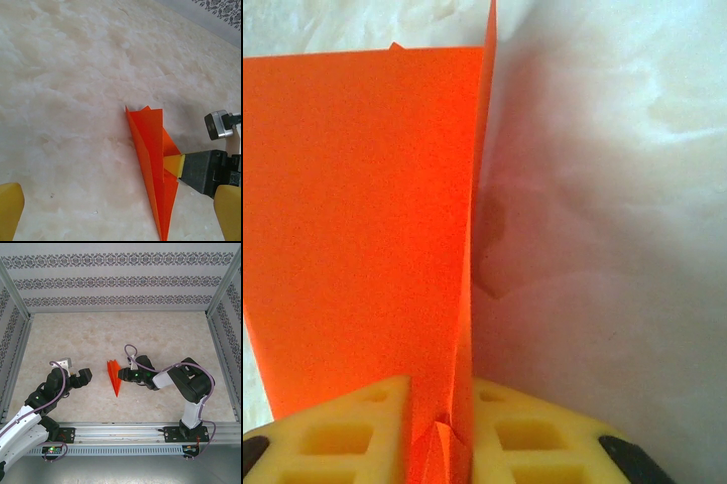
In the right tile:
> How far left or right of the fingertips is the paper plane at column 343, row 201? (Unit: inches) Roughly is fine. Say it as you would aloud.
one inch to the left
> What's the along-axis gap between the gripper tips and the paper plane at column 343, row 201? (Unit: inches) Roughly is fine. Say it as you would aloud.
one inch
